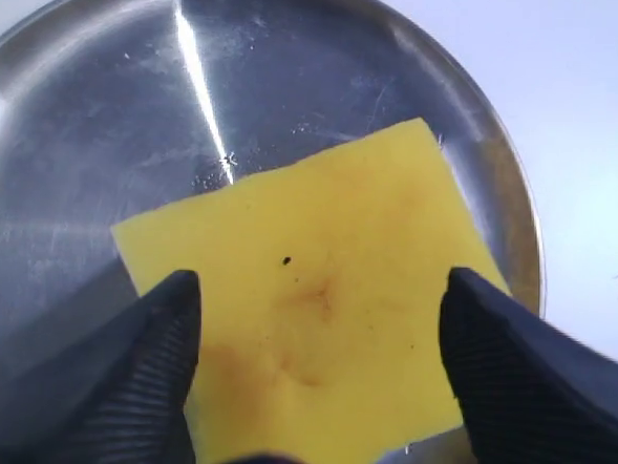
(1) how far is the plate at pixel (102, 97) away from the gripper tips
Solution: Around 16.5cm
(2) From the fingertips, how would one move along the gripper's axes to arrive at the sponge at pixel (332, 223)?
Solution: 0.3cm to the right, 0.0cm up and 5.7cm forward
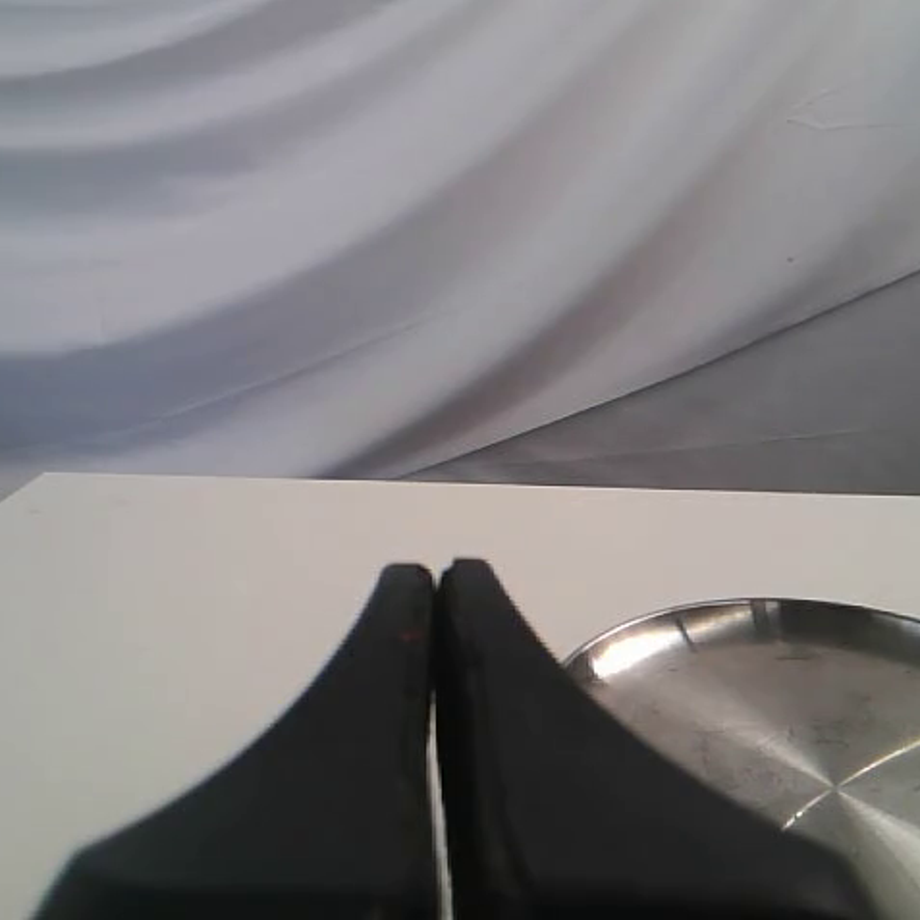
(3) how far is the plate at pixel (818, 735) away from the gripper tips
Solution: Around 37.8cm
